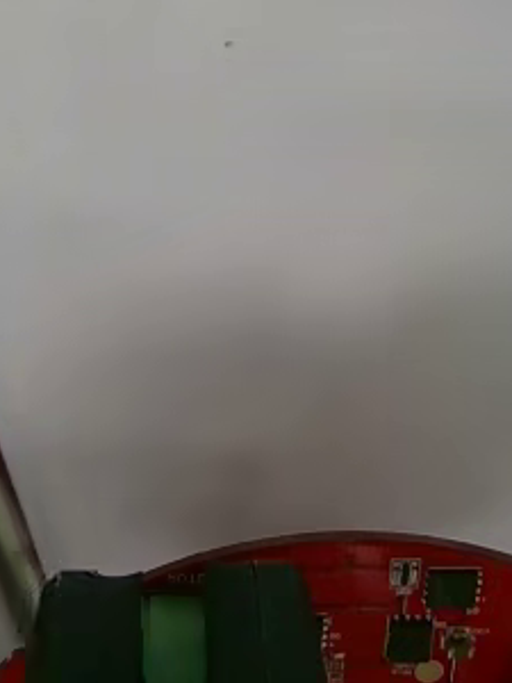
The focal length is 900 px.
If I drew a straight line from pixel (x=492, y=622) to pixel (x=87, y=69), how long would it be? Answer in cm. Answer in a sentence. Measured in 3D, the distance from pixel (x=492, y=622) to pixel (x=87, y=69) is 9.1 cm.
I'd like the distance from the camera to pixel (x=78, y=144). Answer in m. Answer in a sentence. The estimated depth of pixel (x=78, y=144) from the camera is 0.126 m.
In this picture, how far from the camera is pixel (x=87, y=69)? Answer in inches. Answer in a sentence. Pixel (x=87, y=69) sits 4.8 in from the camera.
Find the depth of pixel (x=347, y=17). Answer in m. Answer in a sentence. Seen from the camera, pixel (x=347, y=17) lies at a depth of 0.122 m.
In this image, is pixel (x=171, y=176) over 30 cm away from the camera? no
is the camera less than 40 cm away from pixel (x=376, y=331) yes
